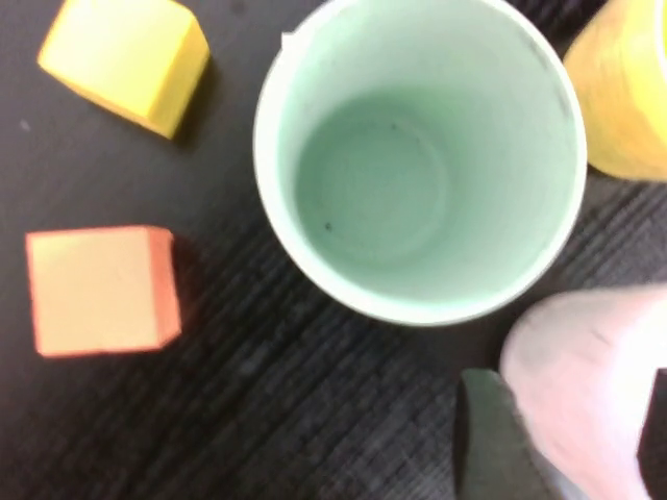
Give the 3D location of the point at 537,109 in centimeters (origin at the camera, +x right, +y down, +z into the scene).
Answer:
(5.1, -3.7, 16.1)

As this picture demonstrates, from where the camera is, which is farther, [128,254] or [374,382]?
[374,382]

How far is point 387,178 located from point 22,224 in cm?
13.8

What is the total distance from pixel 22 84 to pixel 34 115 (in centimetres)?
1.3

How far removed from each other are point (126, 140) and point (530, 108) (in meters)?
0.149

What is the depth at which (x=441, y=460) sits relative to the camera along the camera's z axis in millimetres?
82

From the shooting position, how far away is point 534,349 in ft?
0.667

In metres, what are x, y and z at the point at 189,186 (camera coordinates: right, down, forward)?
(-0.055, -0.026, 0.239)

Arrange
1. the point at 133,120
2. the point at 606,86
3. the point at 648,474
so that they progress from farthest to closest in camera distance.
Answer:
the point at 133,120, the point at 606,86, the point at 648,474

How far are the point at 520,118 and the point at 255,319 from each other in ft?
0.399

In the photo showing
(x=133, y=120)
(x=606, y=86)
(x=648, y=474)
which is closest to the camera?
(x=648, y=474)

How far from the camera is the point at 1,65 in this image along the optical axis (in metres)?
0.245

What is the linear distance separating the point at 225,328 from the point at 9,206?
9.4 cm

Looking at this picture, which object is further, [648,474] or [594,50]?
[594,50]

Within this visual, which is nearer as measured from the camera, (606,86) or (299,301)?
(606,86)

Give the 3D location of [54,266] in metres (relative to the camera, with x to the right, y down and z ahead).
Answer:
(-0.085, 0.003, 0.193)

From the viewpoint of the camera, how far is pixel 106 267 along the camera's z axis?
194 millimetres

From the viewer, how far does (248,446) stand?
236 millimetres

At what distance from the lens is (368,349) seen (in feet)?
0.789

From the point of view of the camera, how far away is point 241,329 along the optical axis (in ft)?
0.780

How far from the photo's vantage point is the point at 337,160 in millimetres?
224

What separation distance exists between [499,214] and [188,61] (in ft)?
0.376

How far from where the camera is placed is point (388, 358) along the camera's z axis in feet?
0.789
